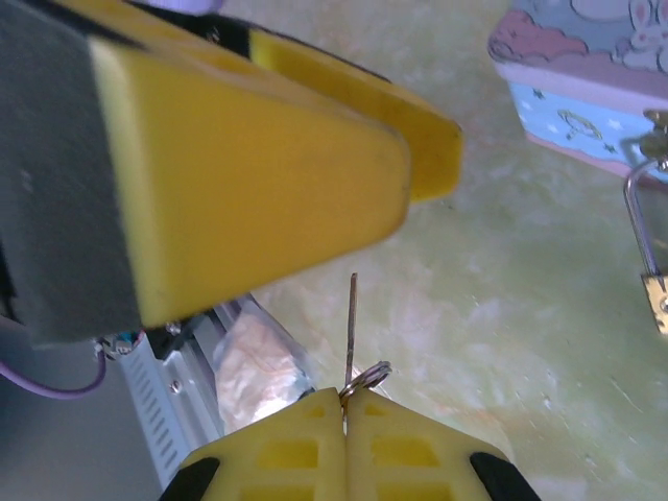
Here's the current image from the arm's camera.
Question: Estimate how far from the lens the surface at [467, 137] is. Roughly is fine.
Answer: 27 cm.

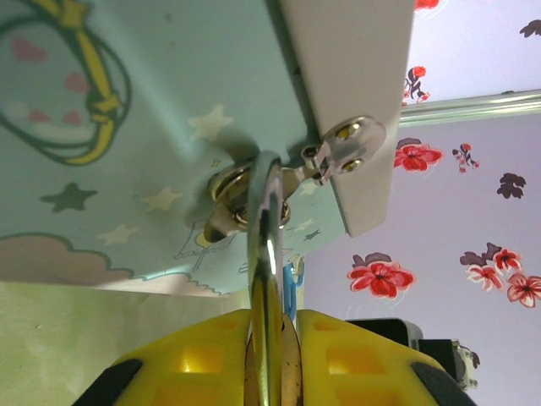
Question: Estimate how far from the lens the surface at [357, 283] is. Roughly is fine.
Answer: 64 cm.

